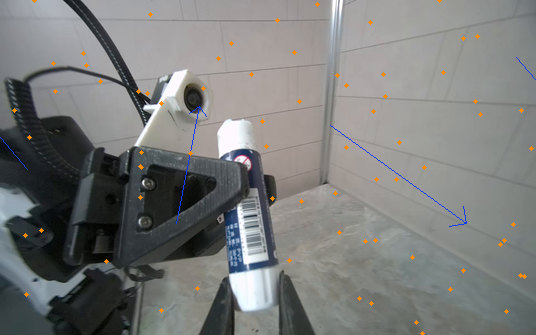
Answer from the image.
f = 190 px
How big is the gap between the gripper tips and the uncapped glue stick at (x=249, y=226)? ~30 millimetres
